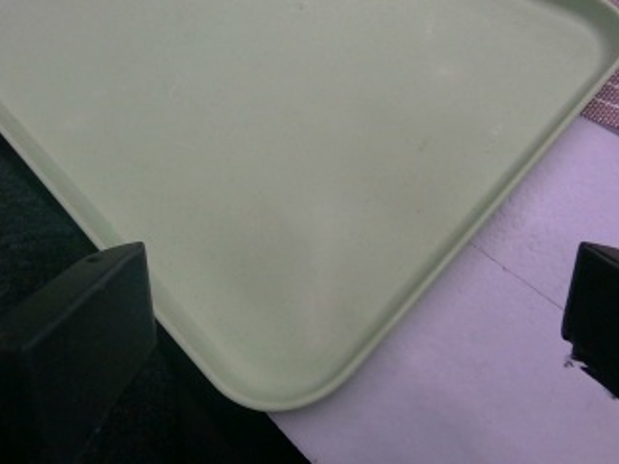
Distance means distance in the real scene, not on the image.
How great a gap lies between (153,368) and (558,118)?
0.215m

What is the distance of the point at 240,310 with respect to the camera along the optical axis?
179 mm

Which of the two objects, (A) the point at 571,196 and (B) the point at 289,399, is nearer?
(B) the point at 289,399

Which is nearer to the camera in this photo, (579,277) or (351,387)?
(579,277)

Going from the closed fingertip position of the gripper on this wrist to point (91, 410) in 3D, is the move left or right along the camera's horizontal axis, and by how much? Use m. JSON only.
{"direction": "left", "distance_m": 0.047}

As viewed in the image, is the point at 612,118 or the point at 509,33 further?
the point at 509,33

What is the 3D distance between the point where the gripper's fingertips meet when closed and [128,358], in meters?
0.058

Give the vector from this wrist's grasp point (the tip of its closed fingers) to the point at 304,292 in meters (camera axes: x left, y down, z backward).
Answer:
(0.013, 0.019, -0.067)

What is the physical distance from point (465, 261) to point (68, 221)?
7.35 inches

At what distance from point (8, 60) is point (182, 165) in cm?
15.6

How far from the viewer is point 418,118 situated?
21.1 cm

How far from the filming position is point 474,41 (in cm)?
22.8

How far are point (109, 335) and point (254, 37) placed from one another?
22.2cm

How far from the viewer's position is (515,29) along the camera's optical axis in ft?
0.748

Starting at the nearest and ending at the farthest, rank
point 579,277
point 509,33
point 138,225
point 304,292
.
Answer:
point 579,277 < point 304,292 < point 138,225 < point 509,33

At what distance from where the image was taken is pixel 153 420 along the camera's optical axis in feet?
0.530

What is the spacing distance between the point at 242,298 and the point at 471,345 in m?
0.095

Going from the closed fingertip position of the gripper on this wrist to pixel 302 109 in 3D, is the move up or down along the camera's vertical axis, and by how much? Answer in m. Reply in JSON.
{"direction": "up", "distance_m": 0.072}

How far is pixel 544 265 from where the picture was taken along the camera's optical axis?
173 mm

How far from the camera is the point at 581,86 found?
0.678 feet

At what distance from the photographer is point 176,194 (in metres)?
0.209

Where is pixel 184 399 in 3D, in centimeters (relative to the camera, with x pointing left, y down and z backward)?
(4.9, 6.6, -16.7)

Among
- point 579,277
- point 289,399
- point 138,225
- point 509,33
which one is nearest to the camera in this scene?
point 579,277

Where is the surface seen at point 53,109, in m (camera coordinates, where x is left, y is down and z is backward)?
(0.149, -0.071, -0.246)

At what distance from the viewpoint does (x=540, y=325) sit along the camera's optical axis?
163mm

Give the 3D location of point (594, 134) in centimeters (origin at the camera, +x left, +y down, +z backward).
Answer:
(-13.7, -4.7, -19.7)

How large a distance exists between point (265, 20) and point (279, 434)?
0.229 meters
